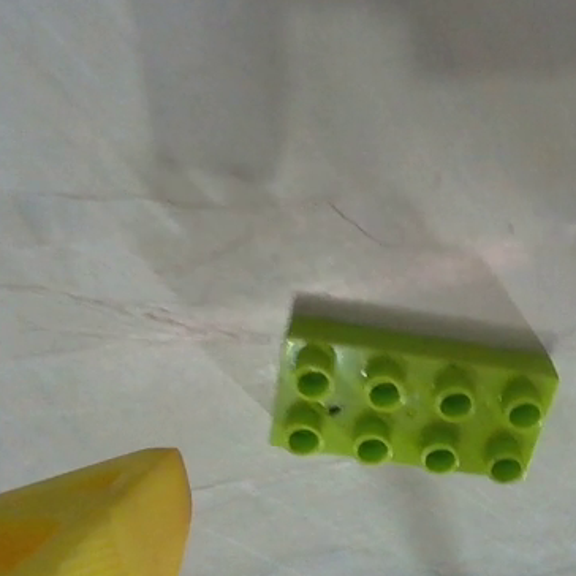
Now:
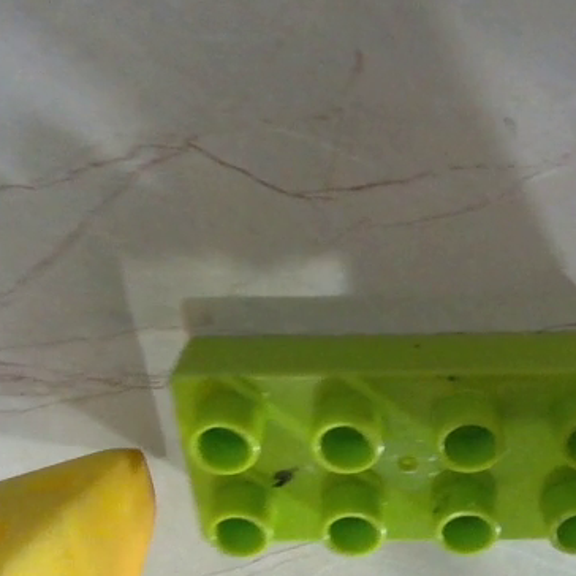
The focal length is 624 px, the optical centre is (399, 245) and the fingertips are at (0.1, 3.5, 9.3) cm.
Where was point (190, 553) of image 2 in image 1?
[252, 455]
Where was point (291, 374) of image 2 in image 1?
[360, 347]
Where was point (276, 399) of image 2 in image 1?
[344, 361]
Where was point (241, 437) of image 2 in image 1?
[326, 378]
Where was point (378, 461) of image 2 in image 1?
[401, 407]
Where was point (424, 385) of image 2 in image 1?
[433, 366]
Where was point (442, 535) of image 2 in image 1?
[425, 460]
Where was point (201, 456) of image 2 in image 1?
[297, 386]
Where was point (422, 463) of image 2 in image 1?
[420, 415]
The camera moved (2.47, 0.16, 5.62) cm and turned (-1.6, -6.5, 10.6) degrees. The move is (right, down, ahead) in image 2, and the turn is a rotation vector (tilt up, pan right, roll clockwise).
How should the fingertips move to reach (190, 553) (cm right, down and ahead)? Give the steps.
In image 1: (252, 455)
Lens distortion: small
Corrected for the turn = (252, 455) rotated by (1.6, 6.5, -10.6) degrees = (364, 449)
Shift in x = 364 - 190 = 174 px
Pixels from centre = 364 - 399 = -35 px
Depth = (focal length * move right - pixels from centre * move ahead) / shift = (624 * 2.47 - (-35) * 5.62) / 174 = (1541.28 - (-196.7)) / 174 = 1737.98 / 174 = 10.0 cm
Right of the camera = (x - centre x) * depth / focal length = (190 - 399) * 10.0 / 624 = -3.3 cm
Down from the camera = (y - centre y) * depth / focal length = (553 - 245) * 10.0 / 624 = 4.9 cm
From the fingertips = (right, down, depth) - fingertips = (-3.3, 4.9, 10.0) - (0.1, 3.5, 9.3) = (-3.4, 1.4, 0.7) cm
Would the fingertips close on that exact spot? maybe
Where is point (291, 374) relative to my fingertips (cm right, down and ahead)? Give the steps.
In image 1: (360, 347)
Lens distortion: small
Corrected for the turn = (360, 347) rotated by (1.6, 6.5, -10.6) degrees = (448, 328)
Shift in x = 448 - 291 = 157 px
Pixels from centre = 448 - 399 = 49 px
Depth = (focal length * move right - pixels from centre * move ahead) / shift = (624 * 2.47 - 49 * 5.62) / 157 = (1541.28 - 275.38) / 157 = 1265.9 / 157 = 8.1 cm
Right of the camera = (x - centre x) * depth / focal length = (291 - 399) * 8.1 / 624 = -1.4 cm
Down from the camera = (y - centre y) * depth / focal length = (374 - 245) * 8.1 / 624 = 1.7 cm
From the fingertips = (right, down, depth) - fingertips = (-1.4, 1.7, 8.1) - (0.1, 3.5, 9.3) = (-1.5, -1.8, -1.2) cm
Would the fingertips close on that exact spot? no
